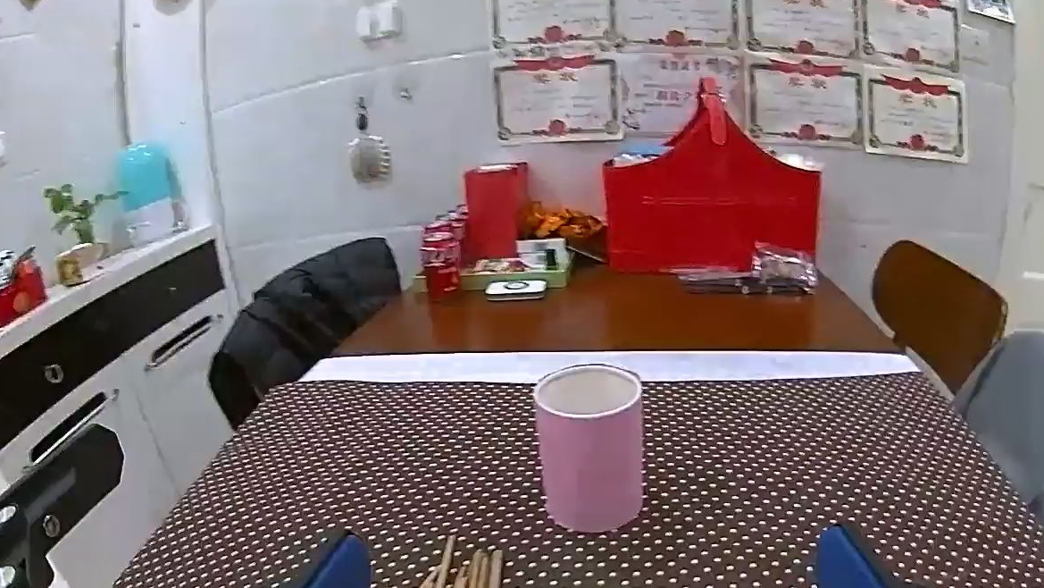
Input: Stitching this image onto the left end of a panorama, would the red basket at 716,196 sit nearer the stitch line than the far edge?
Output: Yes
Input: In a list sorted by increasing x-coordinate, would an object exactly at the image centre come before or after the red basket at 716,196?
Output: Before
